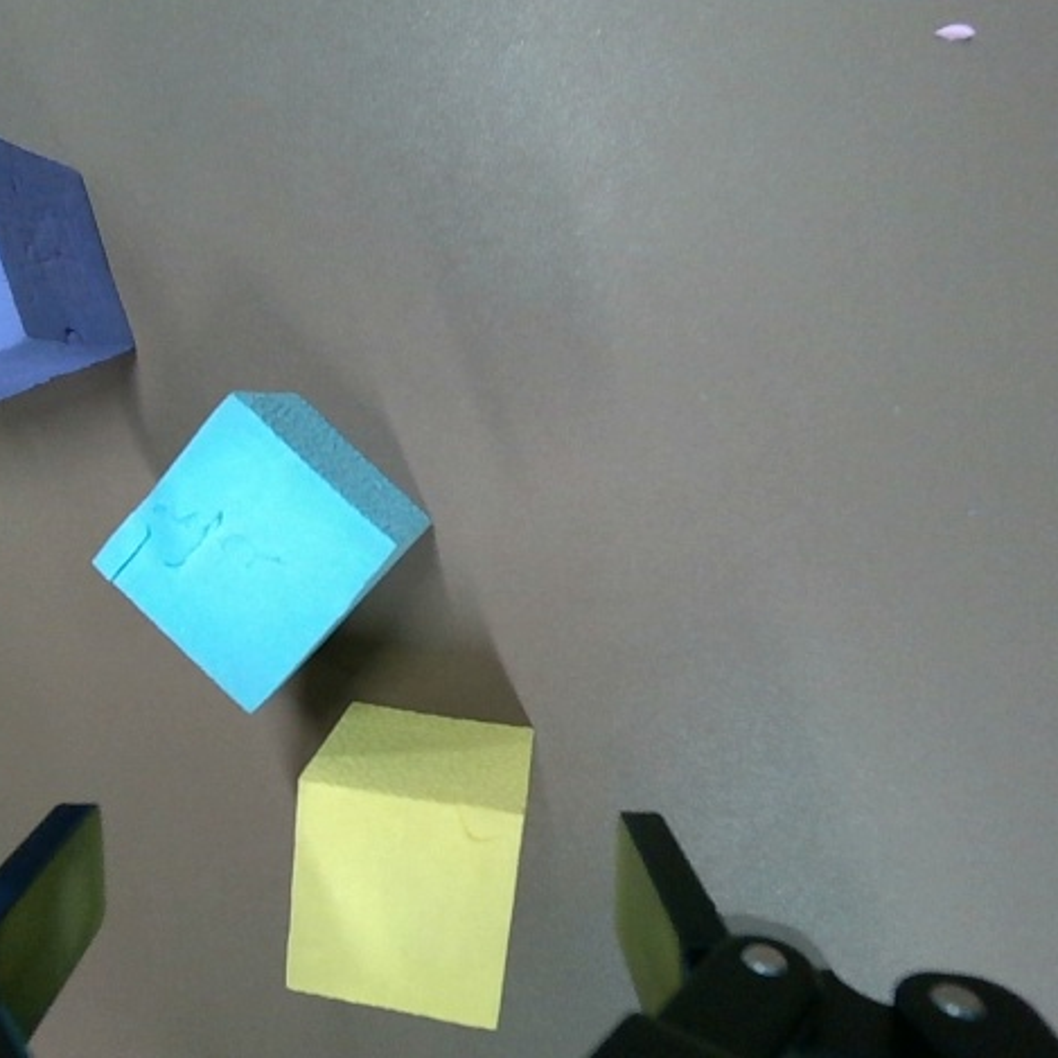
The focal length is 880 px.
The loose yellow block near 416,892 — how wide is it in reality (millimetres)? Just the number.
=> 59
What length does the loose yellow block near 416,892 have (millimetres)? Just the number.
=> 83
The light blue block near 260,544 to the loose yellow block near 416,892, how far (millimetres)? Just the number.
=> 100
